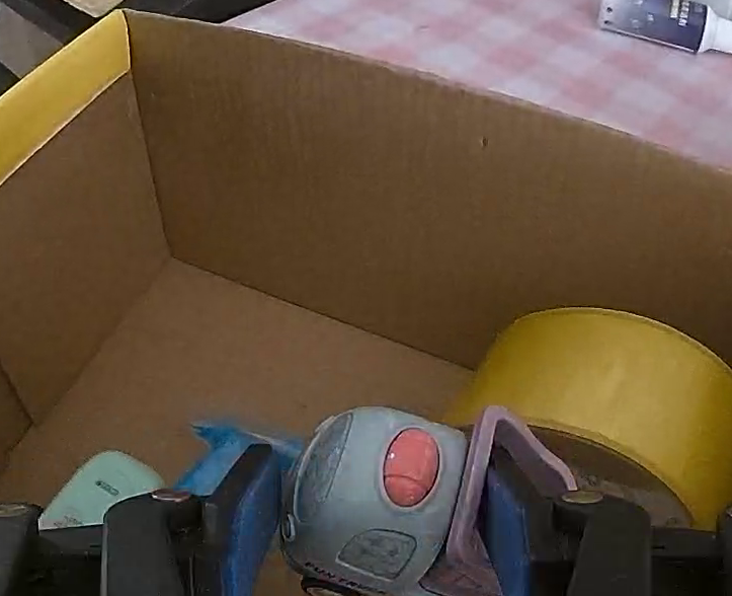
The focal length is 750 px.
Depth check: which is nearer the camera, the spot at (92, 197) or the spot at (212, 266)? spot at (92, 197)
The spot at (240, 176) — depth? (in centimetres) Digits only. 25.7
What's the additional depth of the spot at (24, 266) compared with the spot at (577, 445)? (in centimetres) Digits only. 5.4
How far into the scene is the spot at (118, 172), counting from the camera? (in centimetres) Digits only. 25.6
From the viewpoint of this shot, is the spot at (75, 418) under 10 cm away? no
